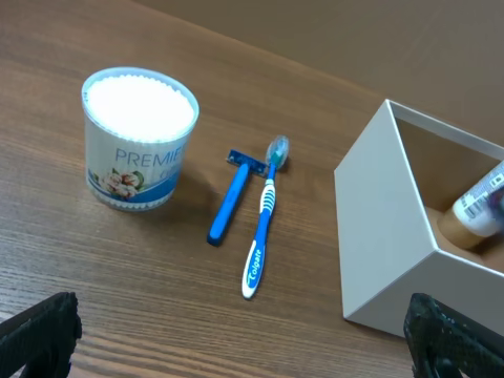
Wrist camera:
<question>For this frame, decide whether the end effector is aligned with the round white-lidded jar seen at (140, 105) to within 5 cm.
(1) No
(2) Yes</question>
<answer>(1) No</answer>
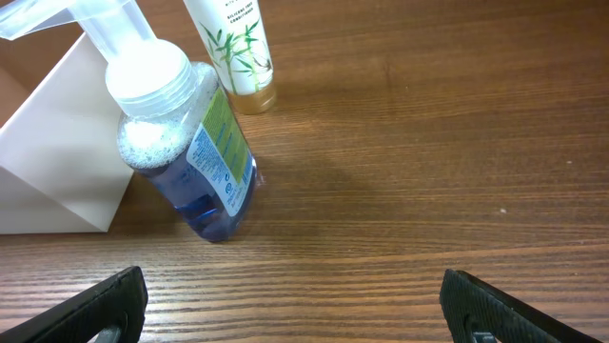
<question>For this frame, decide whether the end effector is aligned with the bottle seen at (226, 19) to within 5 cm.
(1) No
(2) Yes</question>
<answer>(1) No</answer>
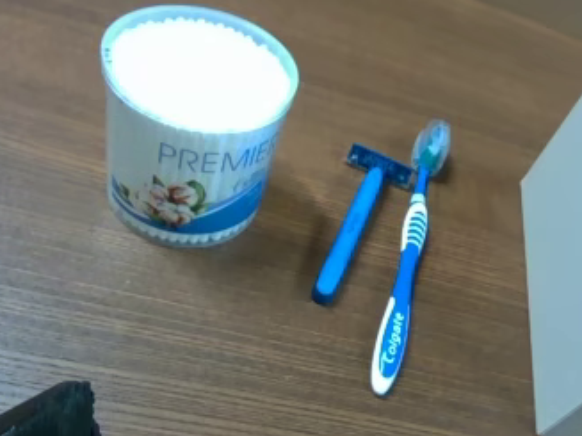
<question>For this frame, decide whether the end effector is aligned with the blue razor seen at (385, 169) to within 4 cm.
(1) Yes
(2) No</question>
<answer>(2) No</answer>
